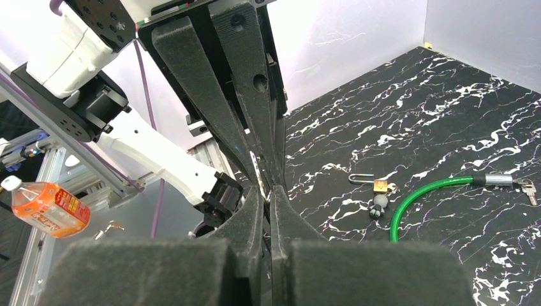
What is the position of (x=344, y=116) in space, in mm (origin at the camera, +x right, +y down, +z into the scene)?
(198, -105, 746)

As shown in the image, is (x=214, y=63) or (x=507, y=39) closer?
(x=214, y=63)

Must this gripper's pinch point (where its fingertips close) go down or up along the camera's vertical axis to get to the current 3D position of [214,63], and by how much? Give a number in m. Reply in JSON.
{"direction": "up", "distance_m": 0.070}

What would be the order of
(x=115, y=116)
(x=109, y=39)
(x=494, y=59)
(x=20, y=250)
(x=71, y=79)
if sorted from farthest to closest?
(x=20, y=250) > (x=494, y=59) > (x=115, y=116) > (x=71, y=79) > (x=109, y=39)

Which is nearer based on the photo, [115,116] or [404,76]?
[115,116]

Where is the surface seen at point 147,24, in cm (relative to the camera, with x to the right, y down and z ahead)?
(-6.1, -6.5, 13.6)

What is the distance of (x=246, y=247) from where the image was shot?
0.069 meters

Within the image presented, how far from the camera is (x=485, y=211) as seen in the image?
0.483m

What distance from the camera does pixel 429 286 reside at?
0.099ft

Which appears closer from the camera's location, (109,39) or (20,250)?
(109,39)

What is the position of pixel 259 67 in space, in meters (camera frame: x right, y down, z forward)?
(-0.006, -0.048, 0.150)

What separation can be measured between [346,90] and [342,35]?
154 millimetres

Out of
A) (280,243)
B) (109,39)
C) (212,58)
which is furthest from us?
(109,39)

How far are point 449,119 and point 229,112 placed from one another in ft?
2.165

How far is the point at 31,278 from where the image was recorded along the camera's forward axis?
0.659 m

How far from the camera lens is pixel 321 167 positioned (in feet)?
2.140

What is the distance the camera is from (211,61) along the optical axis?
152 millimetres

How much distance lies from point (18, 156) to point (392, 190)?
124.5cm

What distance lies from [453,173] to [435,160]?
43mm

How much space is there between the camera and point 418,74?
30.67 inches

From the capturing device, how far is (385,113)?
0.713 m

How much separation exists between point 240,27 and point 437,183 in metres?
0.535

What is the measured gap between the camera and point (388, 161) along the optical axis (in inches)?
24.07

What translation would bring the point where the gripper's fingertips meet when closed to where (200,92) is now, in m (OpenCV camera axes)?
(-0.037, -0.054, 0.001)

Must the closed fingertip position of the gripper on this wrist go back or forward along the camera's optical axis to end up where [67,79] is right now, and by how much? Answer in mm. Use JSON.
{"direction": "forward", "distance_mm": 190}

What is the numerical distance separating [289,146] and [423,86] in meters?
0.401

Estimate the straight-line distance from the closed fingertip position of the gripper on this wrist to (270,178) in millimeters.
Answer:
15
